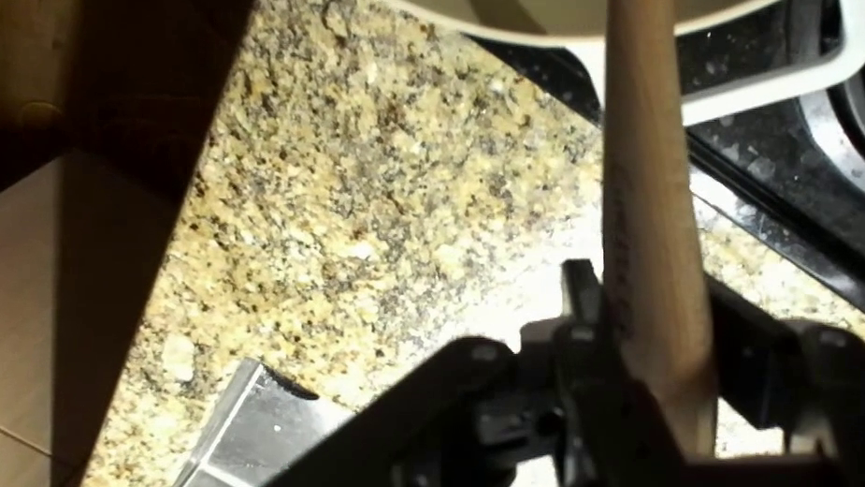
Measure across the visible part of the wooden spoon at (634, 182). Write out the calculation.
Actual size ≈ 1.8 cm
Edges: (604, 185), (688, 177)
Apparent size = sqrt((688 - 604)^2 + (185 - 177)^2) = 84 px
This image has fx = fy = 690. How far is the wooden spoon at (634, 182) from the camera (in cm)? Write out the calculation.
Depth = focal length * actual size / apparent size = 690 * 1.8 / 84 = 14.8 cm
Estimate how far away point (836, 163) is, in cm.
32.7
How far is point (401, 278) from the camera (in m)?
0.51
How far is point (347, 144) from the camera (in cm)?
45.1
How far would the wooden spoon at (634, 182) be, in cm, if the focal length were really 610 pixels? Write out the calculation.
Depth = focal length * actual size / apparent size = 610 * 1.8 / 84 = 13.1 cm
